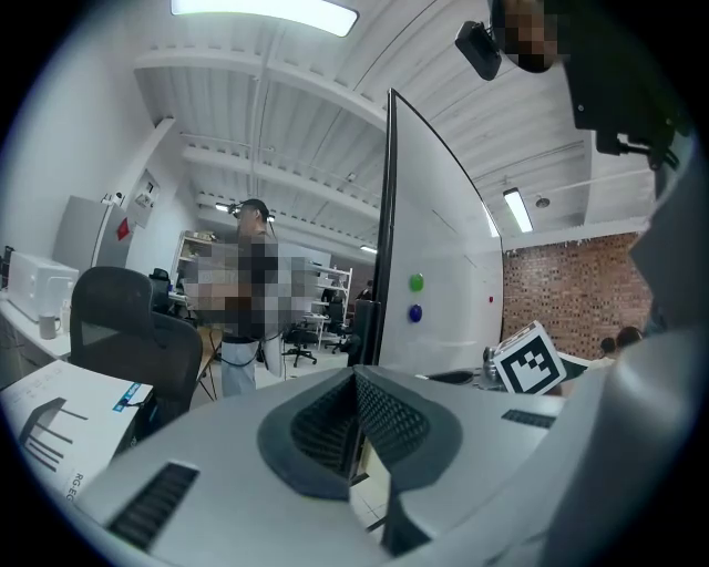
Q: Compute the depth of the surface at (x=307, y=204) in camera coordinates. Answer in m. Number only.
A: 3.32
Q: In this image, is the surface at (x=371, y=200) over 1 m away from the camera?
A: Yes.
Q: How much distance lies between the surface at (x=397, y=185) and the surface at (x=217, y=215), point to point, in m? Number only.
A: 4.76
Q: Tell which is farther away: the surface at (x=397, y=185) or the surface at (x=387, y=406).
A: surface at (x=397, y=185)
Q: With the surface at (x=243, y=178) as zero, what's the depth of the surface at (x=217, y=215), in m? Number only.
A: 0.77
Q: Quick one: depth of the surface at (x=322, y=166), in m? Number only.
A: 2.22
